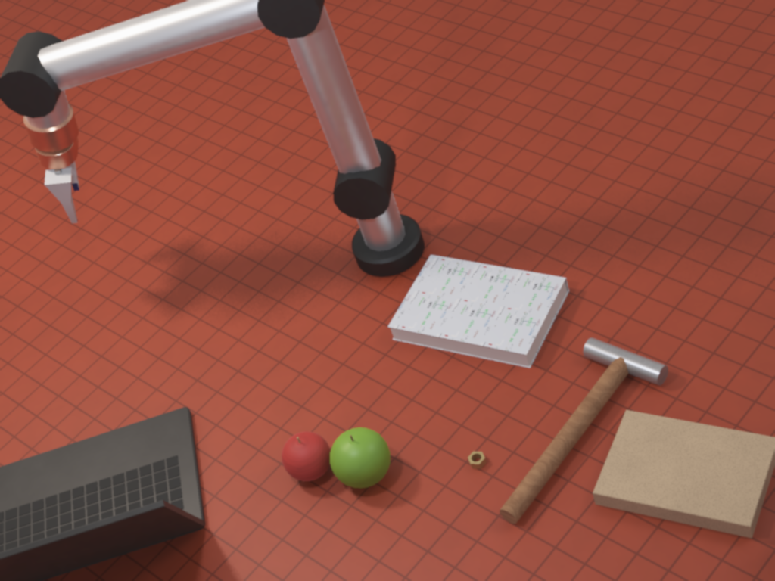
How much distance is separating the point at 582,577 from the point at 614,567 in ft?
0.126

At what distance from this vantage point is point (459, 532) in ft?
5.616

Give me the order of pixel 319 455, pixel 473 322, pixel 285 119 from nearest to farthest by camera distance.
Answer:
pixel 319 455 → pixel 473 322 → pixel 285 119

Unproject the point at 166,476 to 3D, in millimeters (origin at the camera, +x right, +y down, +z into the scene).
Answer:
(-293, 246, 1874)

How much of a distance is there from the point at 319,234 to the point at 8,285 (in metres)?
0.514

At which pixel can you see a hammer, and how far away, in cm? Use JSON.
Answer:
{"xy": [582, 418], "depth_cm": 175.5}

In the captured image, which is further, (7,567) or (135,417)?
(135,417)

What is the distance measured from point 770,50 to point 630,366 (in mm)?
675

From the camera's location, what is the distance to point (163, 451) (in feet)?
6.256

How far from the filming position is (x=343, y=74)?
6.031 feet

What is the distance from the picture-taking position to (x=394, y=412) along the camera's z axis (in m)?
1.869

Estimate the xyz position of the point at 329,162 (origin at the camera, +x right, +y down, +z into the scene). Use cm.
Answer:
(-9.3, -20.5, 226.8)

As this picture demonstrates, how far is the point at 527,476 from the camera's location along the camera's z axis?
1714 mm

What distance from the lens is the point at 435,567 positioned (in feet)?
5.529

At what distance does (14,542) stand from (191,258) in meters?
0.536

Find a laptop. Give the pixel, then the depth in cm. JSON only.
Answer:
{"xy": [98, 494], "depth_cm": 188.2}

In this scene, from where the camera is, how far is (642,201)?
2.029 m

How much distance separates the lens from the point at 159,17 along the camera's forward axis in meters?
1.802

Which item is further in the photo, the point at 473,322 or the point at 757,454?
the point at 473,322
